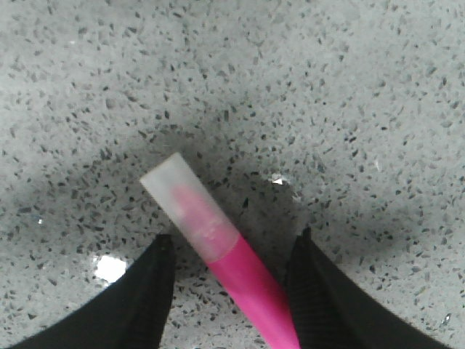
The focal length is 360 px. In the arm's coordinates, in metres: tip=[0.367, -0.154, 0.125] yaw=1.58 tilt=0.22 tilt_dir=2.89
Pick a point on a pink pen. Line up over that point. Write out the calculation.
Pink pen: at (171, 182)
Where the gripper would land: (231, 261)
Gap right in the image ≈ -0.020 m
Gap up in the image ≈ 0.025 m
Image right, in the arm's axes = (cos(yaw), sin(yaw)) = (cos(1.58), sin(1.58)) = (-0.009, 1.000)
Image up, in the arm's axes = (-sin(yaw), cos(yaw)) = (-1.000, -0.009)
Move = gap right × image right + gap up × image up = -0.020 × (-0.009, 1.000) + 0.025 × (-1.000, -0.009) = (-0.025, -0.020) m
Goal = tip + move = (0.367, -0.154) + (-0.025, -0.020) = (0.342, -0.174) m
Distance to move = √((-0.025)² + (-0.020)²) = 0.032 m
Lined up already (within 0.02 m)? 0.032 ≥ 0.02, so no
